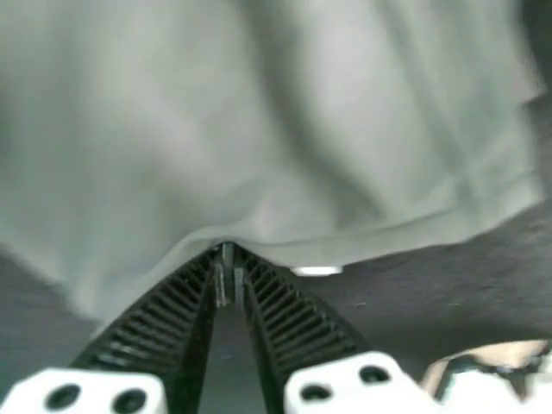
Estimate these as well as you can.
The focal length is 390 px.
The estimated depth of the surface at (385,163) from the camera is 152 mm.
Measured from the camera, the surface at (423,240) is 165 mm away.
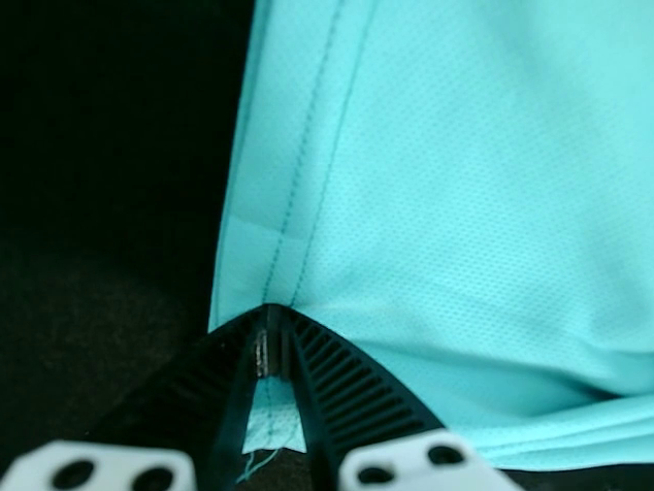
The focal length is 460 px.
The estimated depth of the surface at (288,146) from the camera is 123 mm.
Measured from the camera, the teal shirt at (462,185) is 133 mm away.
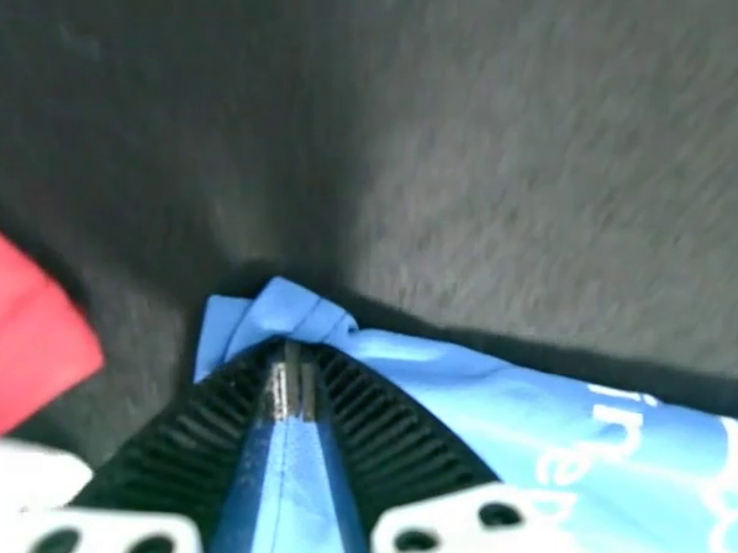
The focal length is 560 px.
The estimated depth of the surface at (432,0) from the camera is 111 mm.
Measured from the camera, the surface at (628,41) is 112 mm away.
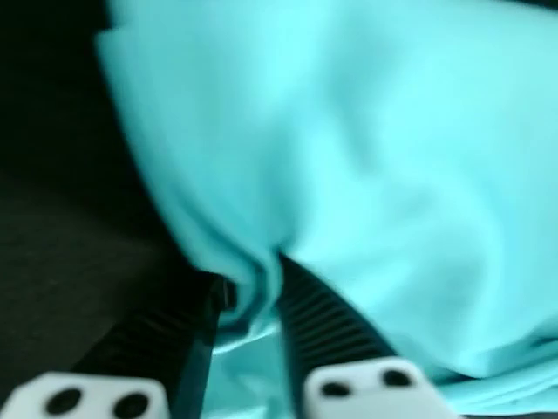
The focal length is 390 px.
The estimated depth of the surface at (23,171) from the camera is 112 mm.
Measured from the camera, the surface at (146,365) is 83 mm away.
